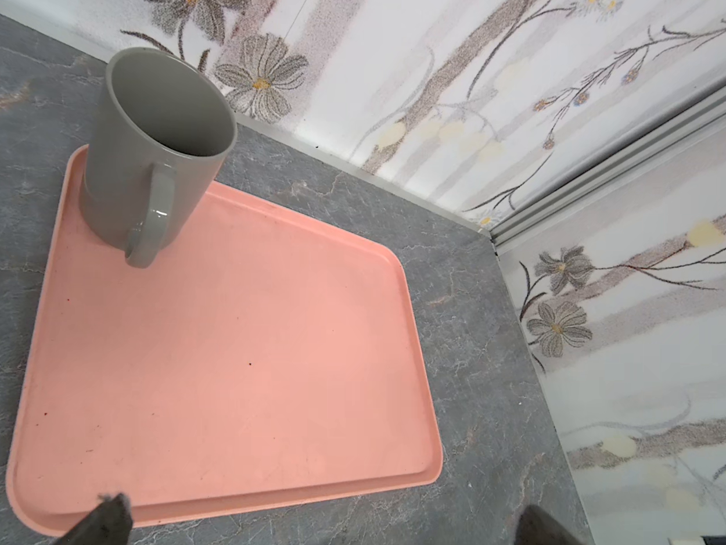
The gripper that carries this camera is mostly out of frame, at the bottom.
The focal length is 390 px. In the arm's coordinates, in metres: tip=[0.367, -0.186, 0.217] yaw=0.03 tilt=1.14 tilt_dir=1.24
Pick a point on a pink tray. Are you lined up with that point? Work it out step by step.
Pink tray: at (225, 385)
Where the gripper would land if lowered vertically: (108, 542)
Offset right in the picture: about 0.060 m
Offset up in the picture: about 0.102 m
Picture right, in the arm's axes = (cos(yaw), sin(yaw)) = (cos(0.03), sin(0.03)) = (1.000, 0.030)
Picture up, in the arm's axes = (-sin(yaw), cos(yaw)) = (-0.030, 1.000)
Move = offset right * picture right + offset up * picture up = 0.060 * (1.000, 0.030) + 0.102 * (-0.030, 1.000) = (0.057, 0.104) m
Target = tip + move = (0.367, -0.186) + (0.057, 0.104) = (0.424, -0.082) m
Length of the move = sqrt(0.057^2 + 0.104^2) = 0.119 m
Lined up (within 0.02 m)? 0.119 >= 0.02, so no
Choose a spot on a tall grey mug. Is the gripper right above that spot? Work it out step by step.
Tall grey mug: at (155, 179)
Where the gripper would land if lowered vertically: (108, 542)
Offset right in the picture: about -0.042 m (measured in the arm's xy plane; from this camera angle, the point appears right of the landing spot)
Offset up in the picture: about 0.168 m
Picture right, in the arm's axes = (cos(yaw), sin(yaw)) = (cos(0.03), sin(0.03)) = (1.000, 0.030)
Picture up, in the arm's axes = (-sin(yaw), cos(yaw)) = (-0.030, 1.000)
Move = offset right * picture right + offset up * picture up = -0.042 * (1.000, 0.030) + 0.168 * (-0.030, 1.000) = (-0.047, 0.167) m
Target = tip + move = (0.367, -0.186) + (-0.047, 0.167) = (0.320, -0.019) m
Length of the move = sqrt((-0.047)^2 + 0.167^2) = 0.173 m
Lined up (within 0.02 m)? 0.173 >= 0.02, so no
